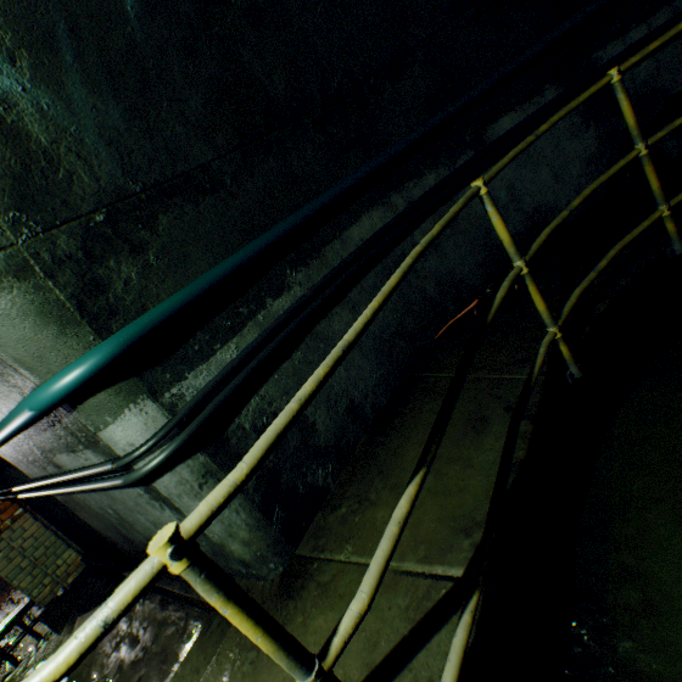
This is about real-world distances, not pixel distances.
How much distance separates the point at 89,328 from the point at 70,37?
1384 mm

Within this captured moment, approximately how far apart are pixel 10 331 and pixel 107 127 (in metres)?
1.16

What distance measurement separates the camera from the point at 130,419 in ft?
6.61

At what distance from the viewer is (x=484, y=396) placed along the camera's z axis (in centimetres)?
263

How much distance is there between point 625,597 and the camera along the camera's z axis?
213 centimetres

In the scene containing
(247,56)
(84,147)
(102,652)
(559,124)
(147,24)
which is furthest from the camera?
(102,652)

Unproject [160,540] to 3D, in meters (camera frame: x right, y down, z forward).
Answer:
(-0.36, 0.40, 0.79)

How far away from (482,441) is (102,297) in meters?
2.23

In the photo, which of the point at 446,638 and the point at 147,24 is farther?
the point at 147,24

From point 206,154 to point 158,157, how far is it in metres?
0.33

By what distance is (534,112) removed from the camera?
3.73 m

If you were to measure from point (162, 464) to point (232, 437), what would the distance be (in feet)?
1.42

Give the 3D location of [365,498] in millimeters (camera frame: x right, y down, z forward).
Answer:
(161, 1006, 2491)

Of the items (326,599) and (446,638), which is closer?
(446,638)

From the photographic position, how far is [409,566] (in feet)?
6.22

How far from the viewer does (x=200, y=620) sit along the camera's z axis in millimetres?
3278

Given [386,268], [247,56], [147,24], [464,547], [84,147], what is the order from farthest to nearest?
[386,268], [247,56], [147,24], [84,147], [464,547]

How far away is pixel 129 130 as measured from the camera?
2.16 metres

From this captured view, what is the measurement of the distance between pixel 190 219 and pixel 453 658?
2498 millimetres

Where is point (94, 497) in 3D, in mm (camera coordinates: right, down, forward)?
(-1951, 1237, 3088)

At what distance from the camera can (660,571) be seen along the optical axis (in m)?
2.13

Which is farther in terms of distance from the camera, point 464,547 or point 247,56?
point 247,56

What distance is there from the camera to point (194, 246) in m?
2.44
